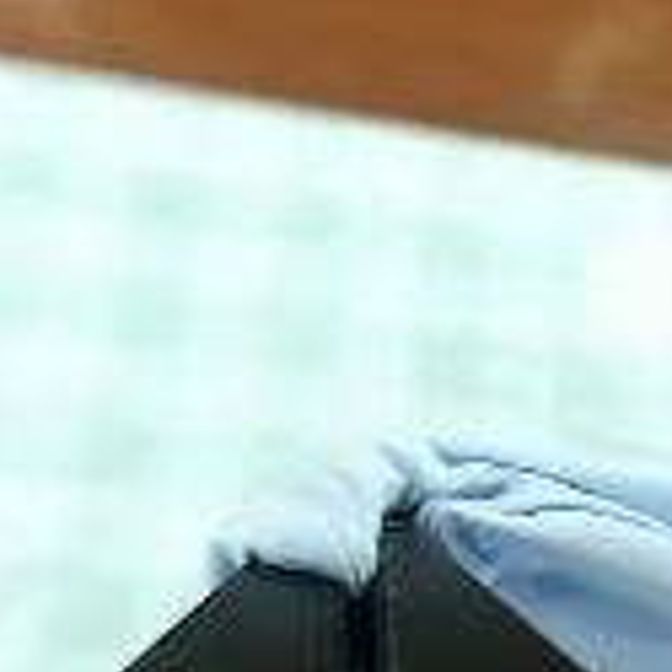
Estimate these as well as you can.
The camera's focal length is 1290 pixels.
point (524,395) range from camera: 24.7 inches
point (94,610) to point (647,438) straight line: 10.9 inches
viewer distance to point (94,610): 21.2 inches
distance camera to point (647,438): 24.8 inches
est. distance point (524,395) to point (647,422): 2.5 inches
range to point (647,422): 25.0 inches
